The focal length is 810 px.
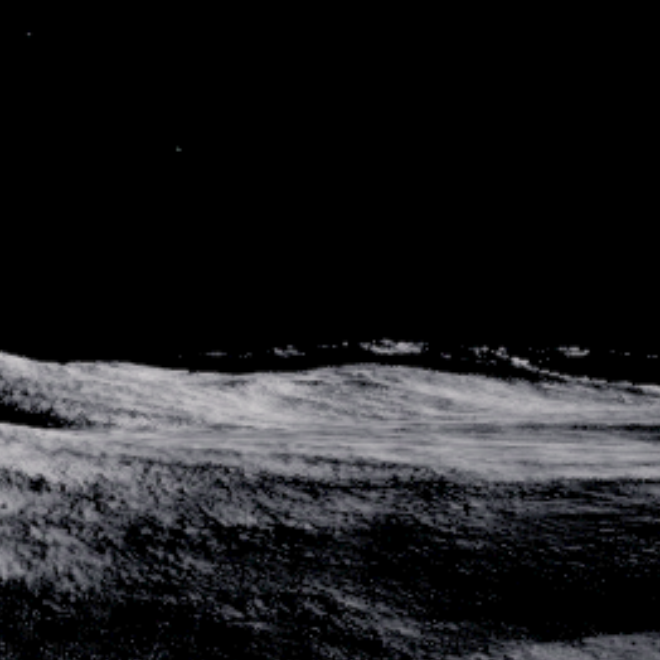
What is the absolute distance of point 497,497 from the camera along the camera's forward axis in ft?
245

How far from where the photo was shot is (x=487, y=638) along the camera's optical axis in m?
40.7

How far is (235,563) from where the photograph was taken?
2331 inches

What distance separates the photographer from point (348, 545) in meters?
61.6

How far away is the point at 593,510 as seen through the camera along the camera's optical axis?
65.0 metres

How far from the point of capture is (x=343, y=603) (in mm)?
48708

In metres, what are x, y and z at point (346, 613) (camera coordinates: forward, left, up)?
(46.88, -1.02, -17.61)

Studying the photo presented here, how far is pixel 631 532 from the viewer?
2204 inches

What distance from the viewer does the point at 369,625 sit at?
146ft

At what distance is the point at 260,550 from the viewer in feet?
204
